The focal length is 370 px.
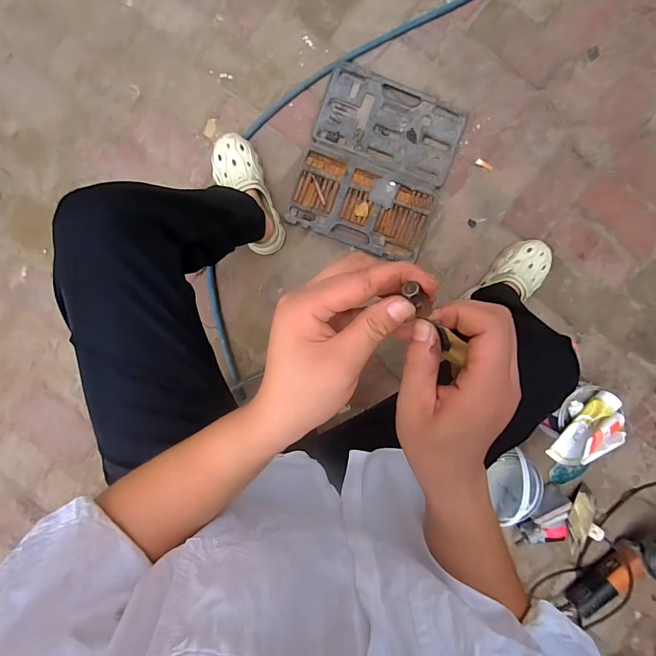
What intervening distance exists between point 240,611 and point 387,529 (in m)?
0.187

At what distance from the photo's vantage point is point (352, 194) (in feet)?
2.837

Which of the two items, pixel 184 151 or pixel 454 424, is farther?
pixel 184 151

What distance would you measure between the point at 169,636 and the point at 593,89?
4.010 feet

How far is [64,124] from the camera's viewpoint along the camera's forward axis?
0.858 m

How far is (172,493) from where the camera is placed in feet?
0.859

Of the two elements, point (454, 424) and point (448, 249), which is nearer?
point (454, 424)

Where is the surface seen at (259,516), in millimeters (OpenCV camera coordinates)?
(-58, 159, 317)

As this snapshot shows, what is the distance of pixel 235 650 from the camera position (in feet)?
0.630

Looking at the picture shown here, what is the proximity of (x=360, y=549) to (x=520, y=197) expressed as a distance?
2.948 feet

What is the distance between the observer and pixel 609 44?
844 mm

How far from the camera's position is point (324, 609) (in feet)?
0.807

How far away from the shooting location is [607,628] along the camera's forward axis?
1.044 m

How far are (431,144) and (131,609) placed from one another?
963mm

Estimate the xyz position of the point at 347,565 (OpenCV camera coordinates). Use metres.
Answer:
(0.015, 0.185, 0.297)

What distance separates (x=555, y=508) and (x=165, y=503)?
0.969 meters

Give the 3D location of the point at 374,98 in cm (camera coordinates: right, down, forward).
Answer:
(11.1, -54.2, 85.9)

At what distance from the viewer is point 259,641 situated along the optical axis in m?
0.202

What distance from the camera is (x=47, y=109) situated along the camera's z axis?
845mm

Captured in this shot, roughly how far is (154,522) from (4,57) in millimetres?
1127

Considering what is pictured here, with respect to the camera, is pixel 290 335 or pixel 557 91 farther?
pixel 557 91
